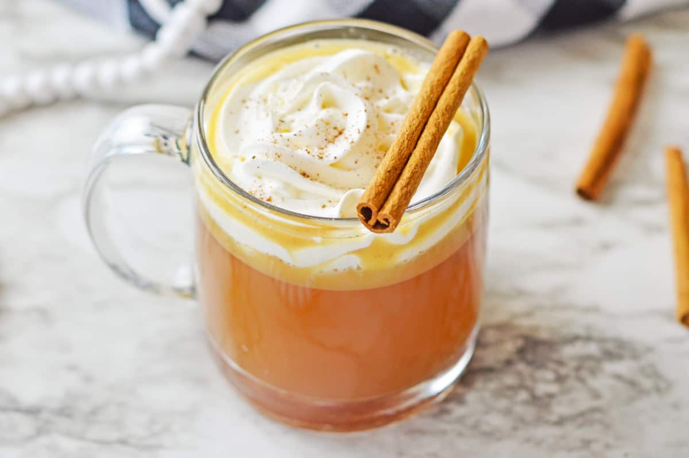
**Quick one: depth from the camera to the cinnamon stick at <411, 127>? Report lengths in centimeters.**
Estimated at 35.4cm.

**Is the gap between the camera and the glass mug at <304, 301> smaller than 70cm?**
yep

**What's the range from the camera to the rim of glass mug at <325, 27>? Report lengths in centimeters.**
It's roughly 40.1cm from the lens.

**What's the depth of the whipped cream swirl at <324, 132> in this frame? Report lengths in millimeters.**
Roughly 364mm.

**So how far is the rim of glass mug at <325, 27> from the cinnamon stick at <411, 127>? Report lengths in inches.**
Best guess: 2.5in.

